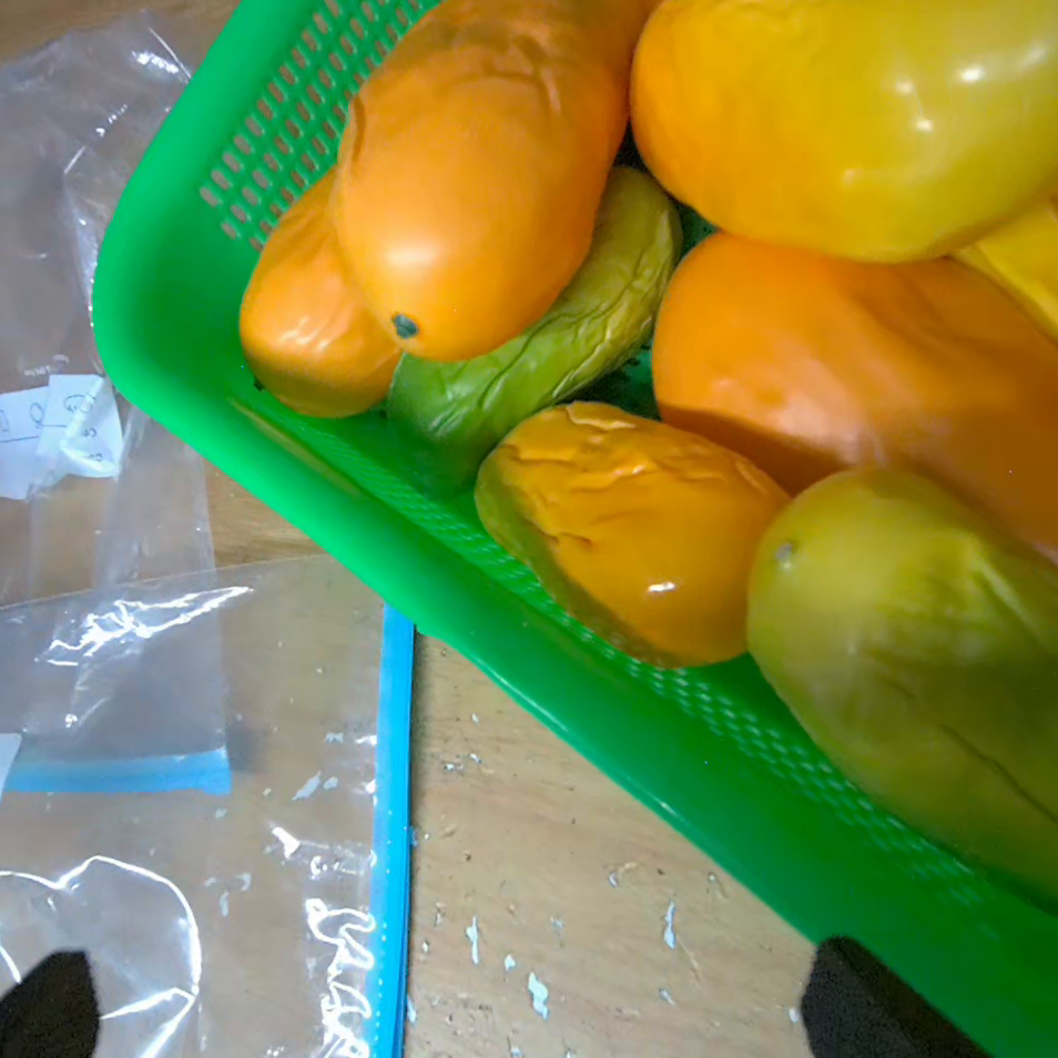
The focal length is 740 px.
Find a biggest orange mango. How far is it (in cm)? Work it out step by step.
Position in the image: (489, 112)
Opposite edges: (363, 87), (609, 168)
Size in pixels = sqrt((609 - 363)**2 + (168 - 87)**2) = 259 px
Actual size ~ 6.9 cm
Depth = focal length * actual size / size in pixels = 740 * 6.9 / 259 = 19.7 cm
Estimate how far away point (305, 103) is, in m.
0.281
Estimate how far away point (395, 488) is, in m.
0.249
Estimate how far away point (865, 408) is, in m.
0.170
